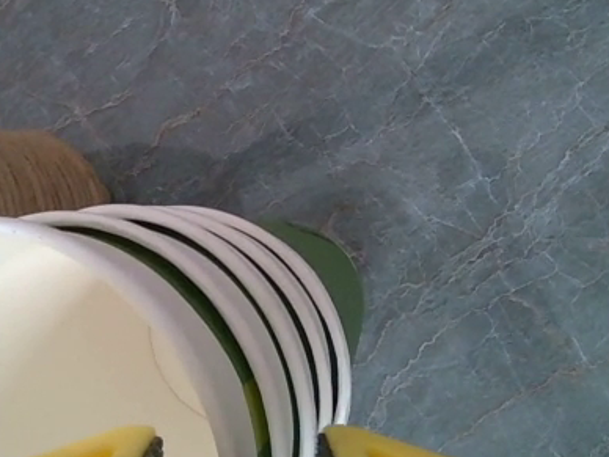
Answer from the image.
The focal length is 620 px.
What's the camera's distance to the point at (171, 85)? 27.7 centimetres.
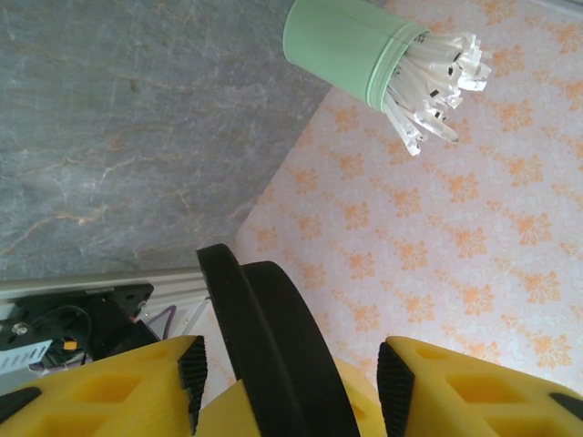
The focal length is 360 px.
What's the camera's distance to the point at (107, 363)? 7.3 centimetres.
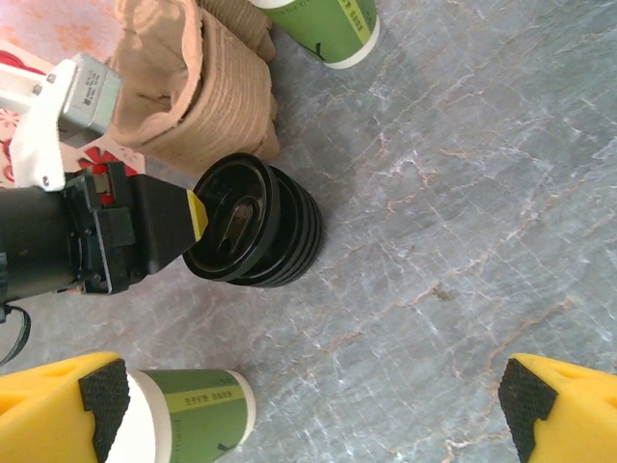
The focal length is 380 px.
What's the camera's distance to the point at (467, 301)? 24.4 centimetres.
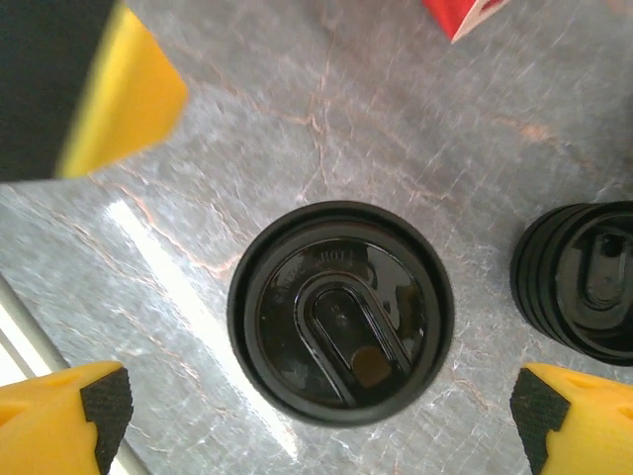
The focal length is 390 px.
What's the camera's distance to the point at (520, 422)? 9.0 centimetres.
